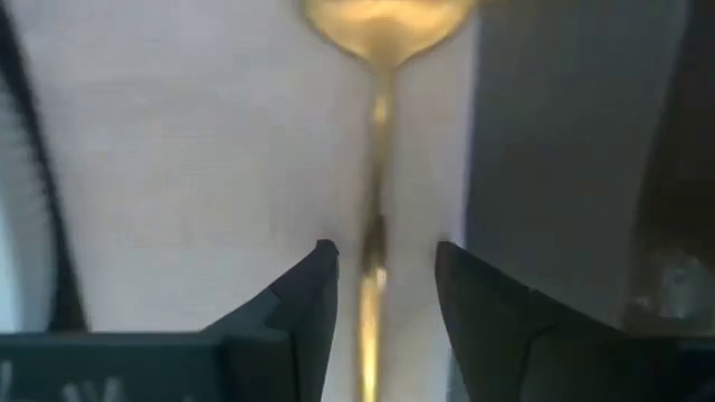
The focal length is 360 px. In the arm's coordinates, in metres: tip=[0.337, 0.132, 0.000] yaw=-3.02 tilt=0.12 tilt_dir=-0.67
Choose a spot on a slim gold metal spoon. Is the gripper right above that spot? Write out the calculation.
Slim gold metal spoon: pixel (378, 168)
Spot straight below the gripper: (392, 261)
Gap right in the picture ≈ -0.005 m
Gap up in the picture ≈ 0.029 m
Picture right, in the arm's axes = (cos(yaw), sin(yaw)) = (cos(-3.02), sin(-3.02)) = (-0.993, -0.121)
Picture up, in the arm's axes = (-sin(yaw), cos(yaw)) = (0.121, -0.993)
Move = gap right * picture right + gap up * picture up = -0.005 * (-0.993, -0.121) + 0.029 * (0.121, -0.993) = (0.008, -0.028) m
Goal = tip + move = (0.337, 0.132) + (0.008, -0.028) = (0.345, 0.104) m
Distance to move = sqrt(0.008^2 + (-0.028)^2) = 0.029 m
Lined up (within 0.02 m)? 0.029 >= 0.02, so no
